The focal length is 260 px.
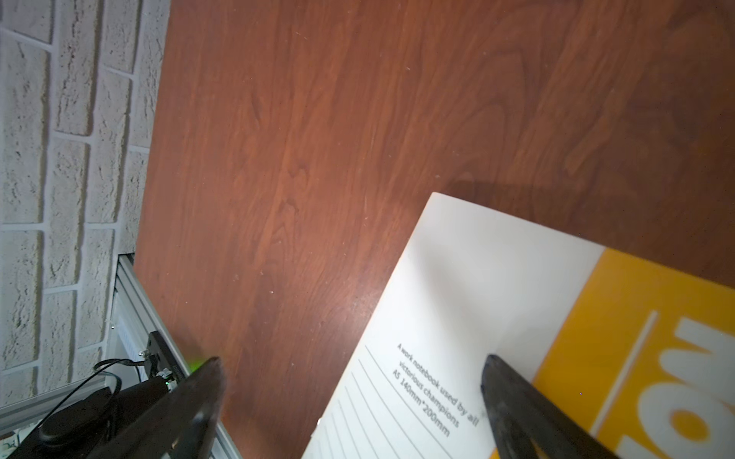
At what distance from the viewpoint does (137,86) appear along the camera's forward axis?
0.441 metres

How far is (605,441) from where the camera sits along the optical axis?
0.258ft

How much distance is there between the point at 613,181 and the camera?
119 millimetres

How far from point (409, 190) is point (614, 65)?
4.38 inches

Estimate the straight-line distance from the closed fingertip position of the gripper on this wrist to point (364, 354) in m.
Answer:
0.060

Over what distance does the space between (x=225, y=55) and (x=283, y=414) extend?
366mm

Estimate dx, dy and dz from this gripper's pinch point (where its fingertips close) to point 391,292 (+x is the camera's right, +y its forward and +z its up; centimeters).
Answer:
(2.0, 5.4, 1.4)

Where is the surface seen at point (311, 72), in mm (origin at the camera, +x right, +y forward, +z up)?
(-38, 224, 124)

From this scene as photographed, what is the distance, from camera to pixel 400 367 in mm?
132

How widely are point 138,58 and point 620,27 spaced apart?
60.2cm

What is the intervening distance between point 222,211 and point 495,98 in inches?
11.41

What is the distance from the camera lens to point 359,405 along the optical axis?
144mm

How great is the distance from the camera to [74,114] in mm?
398

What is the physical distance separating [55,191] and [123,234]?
11.8 cm

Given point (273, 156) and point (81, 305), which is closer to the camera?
point (273, 156)

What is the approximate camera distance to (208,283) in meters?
0.321

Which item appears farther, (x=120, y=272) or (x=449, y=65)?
(x=120, y=272)

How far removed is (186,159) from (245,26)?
0.180 meters

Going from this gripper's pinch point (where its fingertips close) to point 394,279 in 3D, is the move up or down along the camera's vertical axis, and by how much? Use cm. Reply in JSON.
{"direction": "up", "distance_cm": 2.1}

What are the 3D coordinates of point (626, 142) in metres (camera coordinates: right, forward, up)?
(0.124, 0.117, 0.035)

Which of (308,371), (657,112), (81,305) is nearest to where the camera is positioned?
(657,112)

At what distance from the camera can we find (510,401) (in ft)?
0.260

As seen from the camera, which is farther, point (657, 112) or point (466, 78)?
point (466, 78)

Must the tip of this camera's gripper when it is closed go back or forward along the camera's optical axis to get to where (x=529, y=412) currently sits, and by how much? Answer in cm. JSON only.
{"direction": "back", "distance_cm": 2.4}

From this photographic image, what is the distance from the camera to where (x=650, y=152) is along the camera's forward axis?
11.3 cm

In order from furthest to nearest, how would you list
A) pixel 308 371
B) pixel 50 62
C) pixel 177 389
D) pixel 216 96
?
1. pixel 50 62
2. pixel 216 96
3. pixel 308 371
4. pixel 177 389

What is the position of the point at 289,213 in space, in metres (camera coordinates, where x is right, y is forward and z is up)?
(-0.062, 0.241, 0.010)
